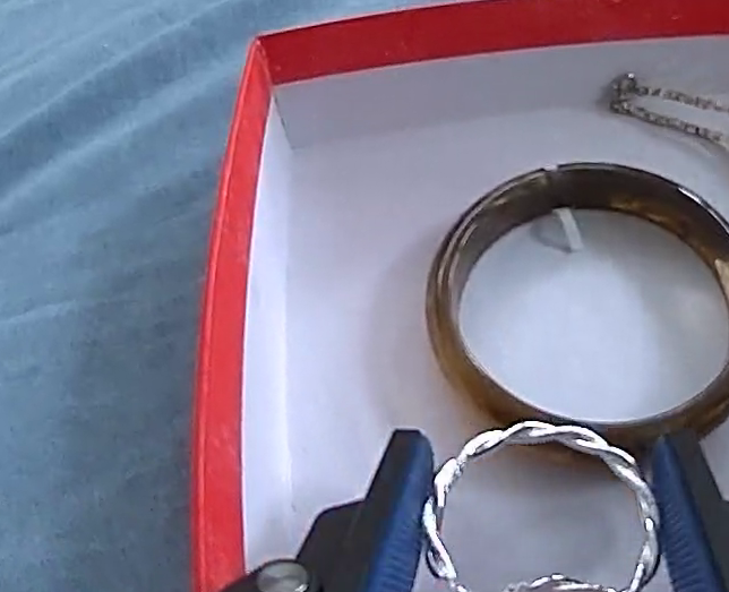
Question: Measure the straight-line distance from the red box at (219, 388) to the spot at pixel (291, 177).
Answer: 0.085 metres

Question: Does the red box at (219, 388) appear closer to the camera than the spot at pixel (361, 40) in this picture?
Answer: yes

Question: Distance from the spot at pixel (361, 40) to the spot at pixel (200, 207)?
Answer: 0.062 metres

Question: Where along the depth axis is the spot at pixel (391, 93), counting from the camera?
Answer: 0.181 metres

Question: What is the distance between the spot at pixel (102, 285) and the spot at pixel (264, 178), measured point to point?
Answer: 0.054 metres

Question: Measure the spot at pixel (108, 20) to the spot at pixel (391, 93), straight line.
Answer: 0.160 metres

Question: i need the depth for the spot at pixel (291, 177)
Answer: 0.188 metres

